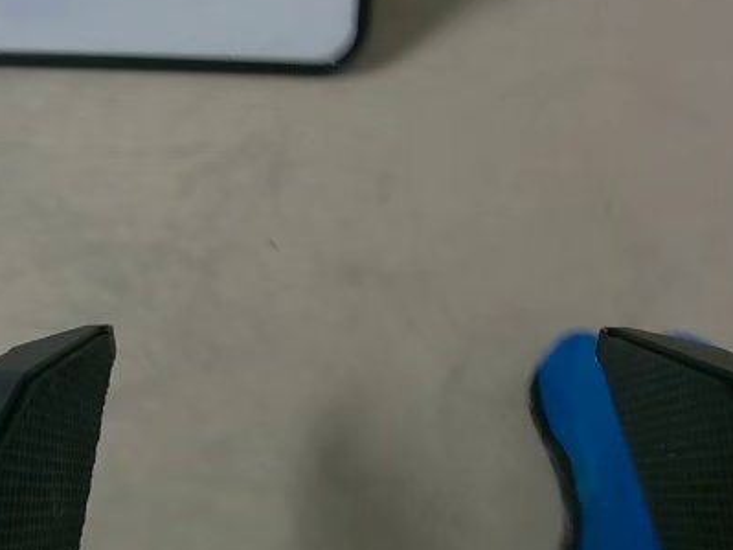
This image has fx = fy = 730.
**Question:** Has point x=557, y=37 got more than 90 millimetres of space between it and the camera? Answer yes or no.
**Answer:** Yes

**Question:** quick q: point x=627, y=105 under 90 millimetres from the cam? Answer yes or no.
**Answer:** No

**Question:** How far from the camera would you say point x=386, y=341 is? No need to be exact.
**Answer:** Roughly 164 millimetres

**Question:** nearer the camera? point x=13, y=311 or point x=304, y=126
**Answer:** Point x=13, y=311

